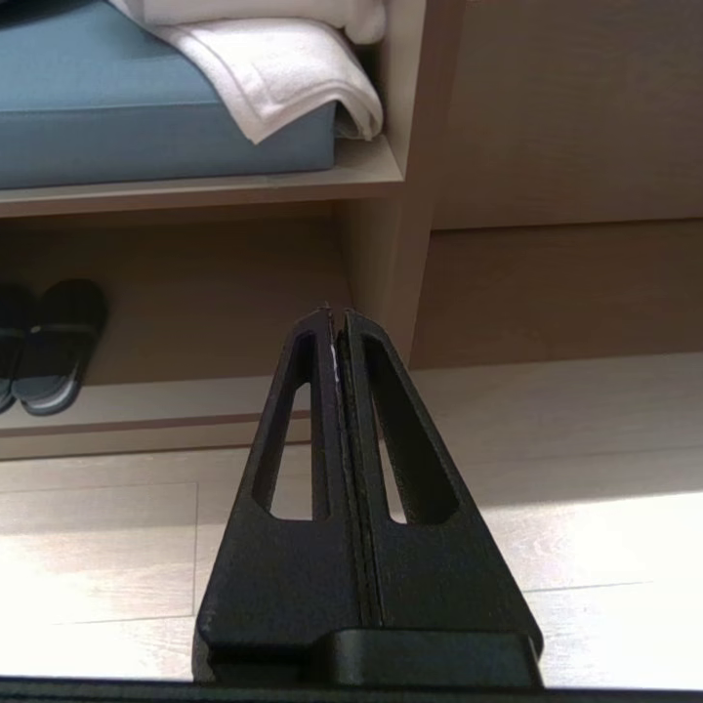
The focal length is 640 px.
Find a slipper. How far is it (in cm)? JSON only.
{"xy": [71, 310], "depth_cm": 101.6}
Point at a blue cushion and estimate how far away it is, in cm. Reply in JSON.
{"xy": [32, 99], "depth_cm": 62.5}
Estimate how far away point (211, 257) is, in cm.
116.1
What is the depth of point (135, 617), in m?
0.77
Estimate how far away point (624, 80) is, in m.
1.13
